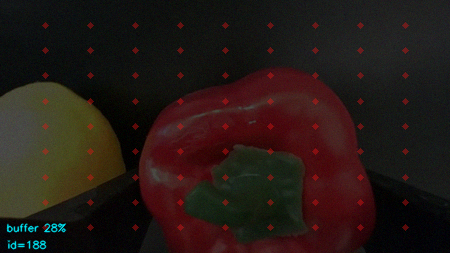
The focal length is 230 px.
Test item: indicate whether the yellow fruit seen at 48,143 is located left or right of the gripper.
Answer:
Left.
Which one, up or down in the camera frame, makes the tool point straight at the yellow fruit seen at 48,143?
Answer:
Up.
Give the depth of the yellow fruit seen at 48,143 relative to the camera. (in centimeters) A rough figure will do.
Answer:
9 cm.
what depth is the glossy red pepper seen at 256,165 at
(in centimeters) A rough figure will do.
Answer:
7 cm.
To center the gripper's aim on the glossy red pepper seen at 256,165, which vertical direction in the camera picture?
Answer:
Up.
